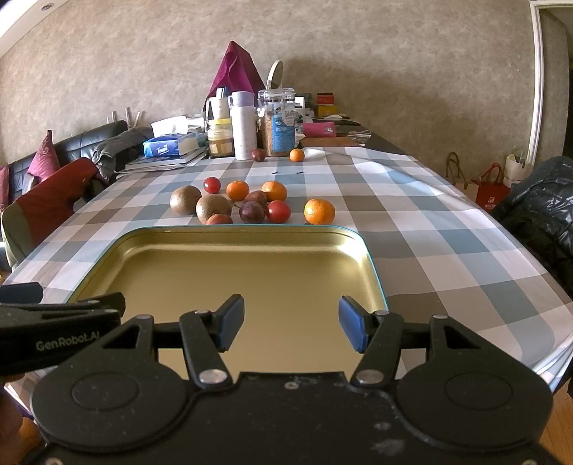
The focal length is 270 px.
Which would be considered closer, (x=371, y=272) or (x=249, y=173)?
(x=371, y=272)

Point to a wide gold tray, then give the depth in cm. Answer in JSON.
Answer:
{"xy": [372, 272], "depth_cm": 24.6}

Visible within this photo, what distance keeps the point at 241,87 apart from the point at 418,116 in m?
1.346

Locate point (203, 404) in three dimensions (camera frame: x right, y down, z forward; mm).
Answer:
(-18, 36, 46)

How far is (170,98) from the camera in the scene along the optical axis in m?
1.667

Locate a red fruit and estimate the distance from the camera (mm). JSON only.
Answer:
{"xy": [278, 211], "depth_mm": 386}

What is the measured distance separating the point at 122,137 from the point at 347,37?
5.023 feet

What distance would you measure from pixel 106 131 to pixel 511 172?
10.936 feet

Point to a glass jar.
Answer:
(280, 124)

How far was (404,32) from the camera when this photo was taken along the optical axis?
1369 mm

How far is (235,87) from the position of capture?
3.439 ft

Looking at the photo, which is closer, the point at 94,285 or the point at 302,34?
the point at 94,285

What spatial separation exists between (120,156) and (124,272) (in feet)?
2.744

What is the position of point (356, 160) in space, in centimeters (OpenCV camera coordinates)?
(17.9, -18.7, 65.8)

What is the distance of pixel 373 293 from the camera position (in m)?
0.240

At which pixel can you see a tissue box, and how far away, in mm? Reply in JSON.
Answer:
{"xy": [170, 145], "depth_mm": 752}

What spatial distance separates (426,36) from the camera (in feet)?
4.455

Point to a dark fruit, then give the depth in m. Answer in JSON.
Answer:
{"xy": [258, 154], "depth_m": 0.683}

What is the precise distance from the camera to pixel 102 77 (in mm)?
1526

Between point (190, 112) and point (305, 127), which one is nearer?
point (305, 127)

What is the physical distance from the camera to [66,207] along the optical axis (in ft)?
1.817

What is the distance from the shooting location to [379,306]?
22.1cm

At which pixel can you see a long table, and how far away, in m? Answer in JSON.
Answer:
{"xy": [448, 229], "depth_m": 0.365}
